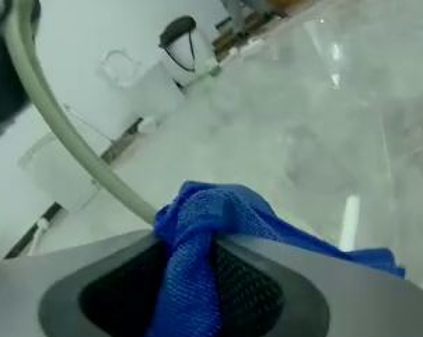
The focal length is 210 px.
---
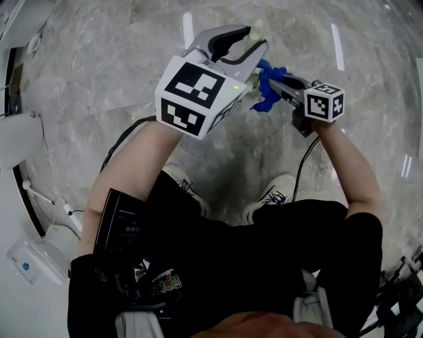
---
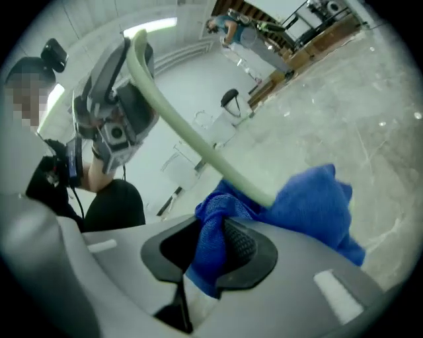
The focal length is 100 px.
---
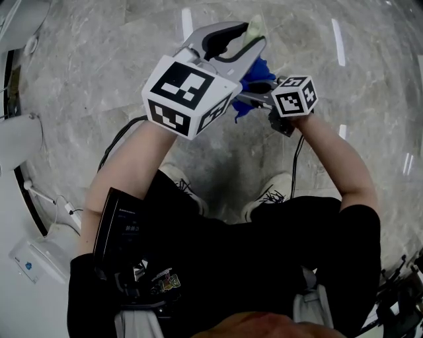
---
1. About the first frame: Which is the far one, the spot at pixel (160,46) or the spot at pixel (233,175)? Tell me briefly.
The spot at pixel (160,46).
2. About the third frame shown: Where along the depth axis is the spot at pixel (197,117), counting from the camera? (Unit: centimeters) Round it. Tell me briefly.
The depth is 174 cm.
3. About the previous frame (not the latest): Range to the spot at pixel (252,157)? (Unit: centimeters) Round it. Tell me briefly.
Depth: 54 cm.
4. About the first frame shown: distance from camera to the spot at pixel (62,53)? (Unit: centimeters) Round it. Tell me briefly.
166 cm or so.
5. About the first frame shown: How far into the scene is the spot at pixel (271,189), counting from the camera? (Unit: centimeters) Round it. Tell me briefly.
I'd estimate 38 cm.
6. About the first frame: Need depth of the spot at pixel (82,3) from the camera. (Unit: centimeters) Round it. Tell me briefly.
The depth is 171 cm.
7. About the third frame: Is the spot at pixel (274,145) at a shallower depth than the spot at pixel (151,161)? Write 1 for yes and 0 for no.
1
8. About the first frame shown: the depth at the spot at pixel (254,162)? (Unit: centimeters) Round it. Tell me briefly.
Around 47 cm.
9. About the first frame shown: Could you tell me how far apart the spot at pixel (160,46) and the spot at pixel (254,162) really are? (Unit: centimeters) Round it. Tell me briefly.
Looks like 200 cm.
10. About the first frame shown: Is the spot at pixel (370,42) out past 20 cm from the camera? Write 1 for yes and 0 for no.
1
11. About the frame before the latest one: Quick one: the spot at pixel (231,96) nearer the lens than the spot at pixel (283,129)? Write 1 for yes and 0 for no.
0
